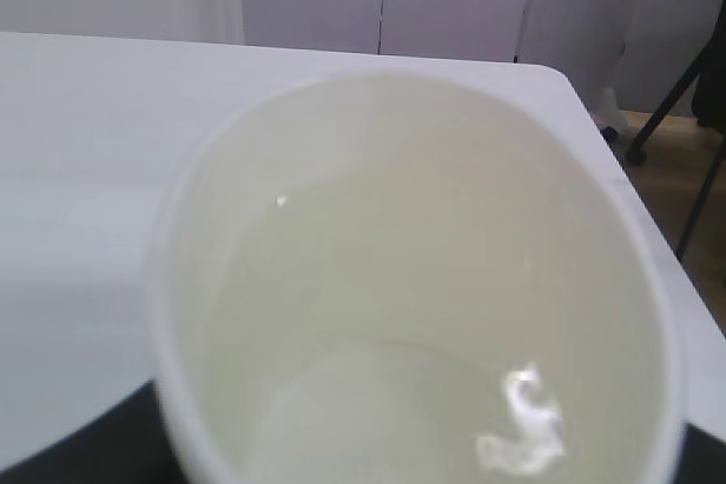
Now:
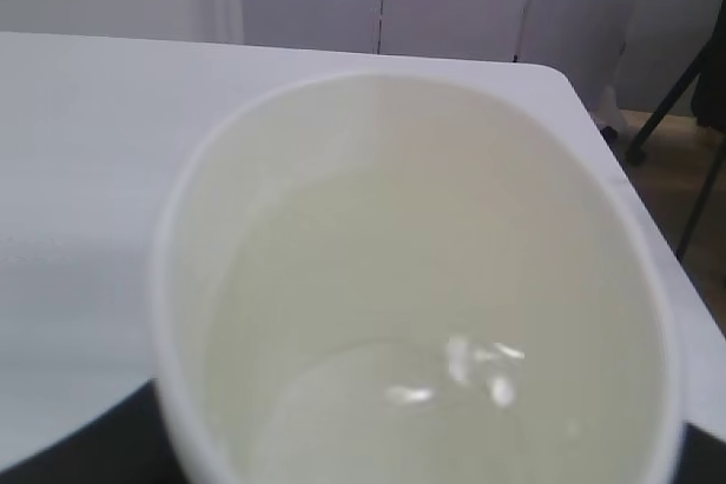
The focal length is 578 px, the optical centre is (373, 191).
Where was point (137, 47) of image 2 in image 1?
[139, 48]
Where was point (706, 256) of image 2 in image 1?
[706, 256]
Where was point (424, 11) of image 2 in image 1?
[425, 11]
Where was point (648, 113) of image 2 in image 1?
[649, 114]
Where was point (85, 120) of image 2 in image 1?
[88, 121]
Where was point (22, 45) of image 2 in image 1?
[25, 46]
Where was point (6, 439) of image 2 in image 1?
[12, 438]
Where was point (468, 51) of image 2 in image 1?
[468, 51]
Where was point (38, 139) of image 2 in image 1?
[41, 140]
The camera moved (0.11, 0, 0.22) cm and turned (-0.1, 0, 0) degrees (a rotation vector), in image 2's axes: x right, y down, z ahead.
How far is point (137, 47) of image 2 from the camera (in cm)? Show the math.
Same point in image 1: (139, 48)
Lens distortion: small
Without the rotation = (139, 48) rotated by (0.1, 0, 0) degrees = (139, 47)
Parallax in x = 139 - 137 = 2 px, too small to triangulate
Estimated depth: about 55.8 cm
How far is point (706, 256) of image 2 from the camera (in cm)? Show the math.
Same point in image 1: (706, 256)
Lens distortion: small
Without the rotation = (706, 256) rotated by (0.1, 0, 0) degrees = (706, 255)
Parallax in y = 255 - 256 = -1 px, too small to triangulate
Estimated depth: about 166.7 cm
